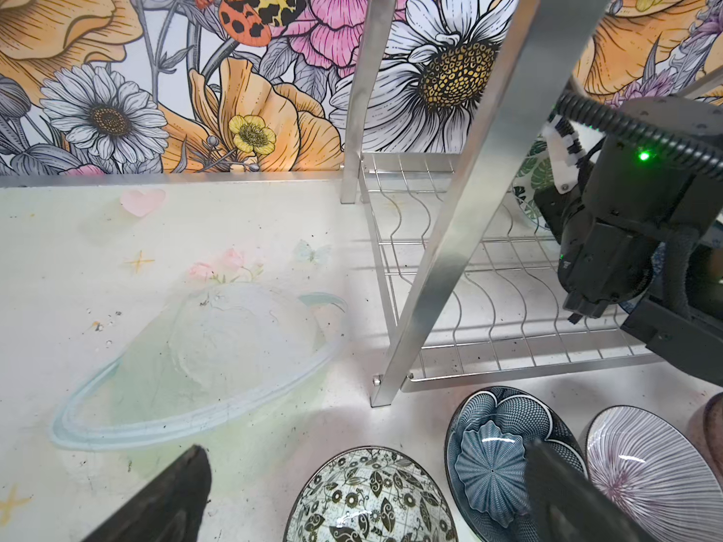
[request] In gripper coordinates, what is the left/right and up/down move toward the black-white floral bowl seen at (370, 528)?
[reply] right 0.2 centimetres / down 19.7 centimetres
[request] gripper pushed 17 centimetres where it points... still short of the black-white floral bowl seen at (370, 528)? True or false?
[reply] false
